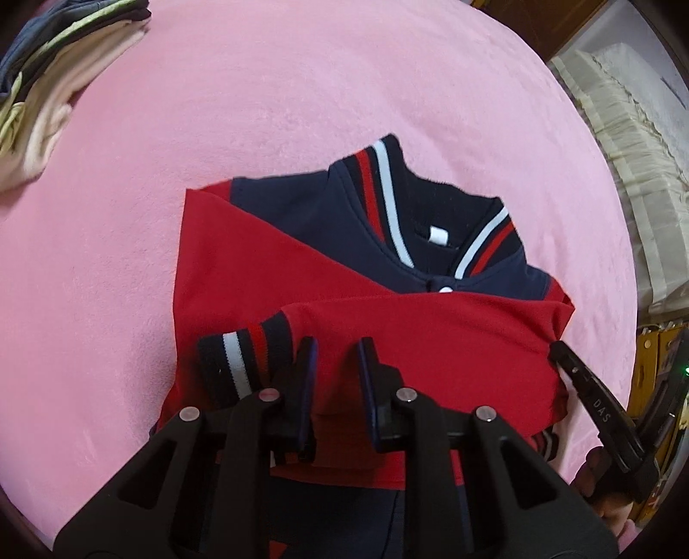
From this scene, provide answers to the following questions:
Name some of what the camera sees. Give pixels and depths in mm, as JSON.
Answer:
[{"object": "pink bed", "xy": [302, 108], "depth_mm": 169}]

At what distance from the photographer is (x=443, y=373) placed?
0.14 metres

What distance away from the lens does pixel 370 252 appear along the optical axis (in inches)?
5.66

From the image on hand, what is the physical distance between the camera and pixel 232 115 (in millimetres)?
154

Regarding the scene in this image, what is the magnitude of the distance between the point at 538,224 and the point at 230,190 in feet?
0.93

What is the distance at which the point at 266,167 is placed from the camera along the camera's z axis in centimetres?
15.1

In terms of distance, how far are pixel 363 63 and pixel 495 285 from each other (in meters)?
0.24

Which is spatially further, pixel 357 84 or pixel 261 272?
pixel 357 84

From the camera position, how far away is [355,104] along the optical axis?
7.21 inches

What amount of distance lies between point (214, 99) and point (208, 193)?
93 millimetres

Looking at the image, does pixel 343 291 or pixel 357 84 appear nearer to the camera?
pixel 343 291

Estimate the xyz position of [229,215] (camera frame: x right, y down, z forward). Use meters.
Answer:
(-0.057, -0.031, 0.132)

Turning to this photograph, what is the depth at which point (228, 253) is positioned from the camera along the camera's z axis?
0.13 m

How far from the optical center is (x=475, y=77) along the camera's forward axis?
0.26 meters

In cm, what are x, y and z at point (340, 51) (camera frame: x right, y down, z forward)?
(0.4, -23.2, 20.3)

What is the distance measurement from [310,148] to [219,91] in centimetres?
9.6

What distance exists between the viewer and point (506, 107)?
26.1 centimetres

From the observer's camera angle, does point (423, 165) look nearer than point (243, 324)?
No
